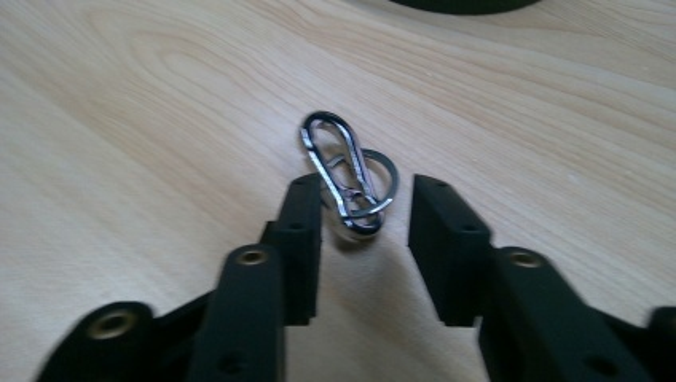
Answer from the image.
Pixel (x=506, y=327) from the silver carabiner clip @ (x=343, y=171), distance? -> 6.9 cm
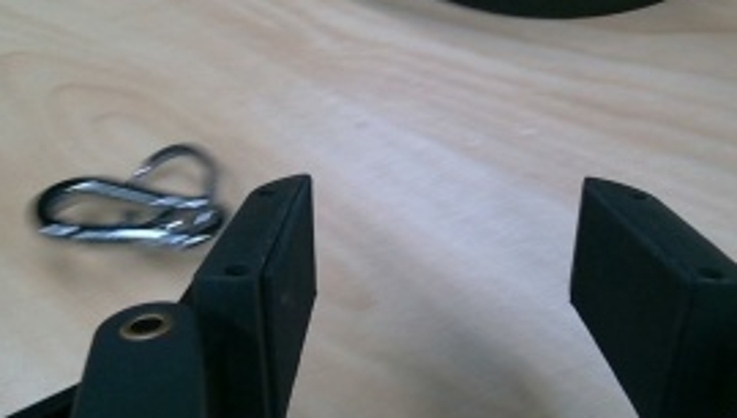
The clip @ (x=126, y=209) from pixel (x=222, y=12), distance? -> 7.6 cm
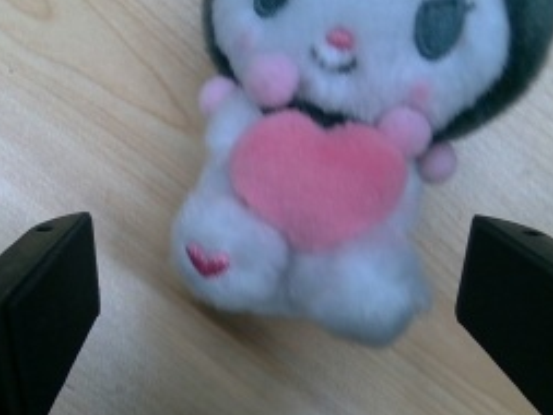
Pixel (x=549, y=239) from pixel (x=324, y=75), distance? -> 4.9 cm
